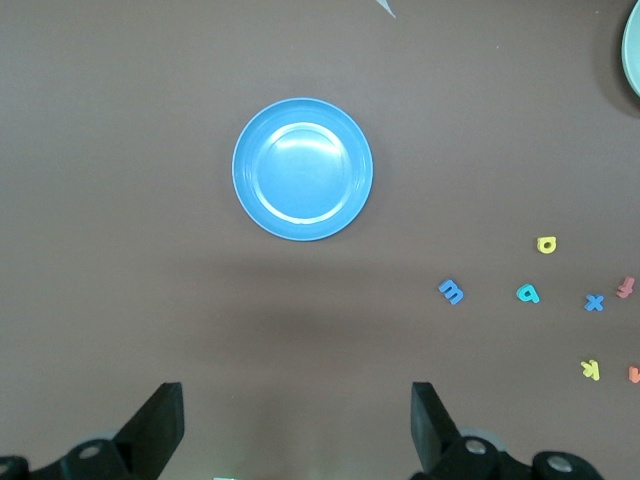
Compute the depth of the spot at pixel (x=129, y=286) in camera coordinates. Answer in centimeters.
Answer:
It's 59.5 cm away.
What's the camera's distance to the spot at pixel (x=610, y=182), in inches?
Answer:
Somewhere near 22.2 in.
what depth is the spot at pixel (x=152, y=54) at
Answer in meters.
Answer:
Maybe 0.538 m.
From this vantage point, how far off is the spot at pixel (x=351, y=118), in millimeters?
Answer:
552 mm or so.
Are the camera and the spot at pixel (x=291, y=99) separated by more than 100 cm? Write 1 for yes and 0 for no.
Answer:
0
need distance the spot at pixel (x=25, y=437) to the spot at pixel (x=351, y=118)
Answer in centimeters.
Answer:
About 73.9 cm apart.
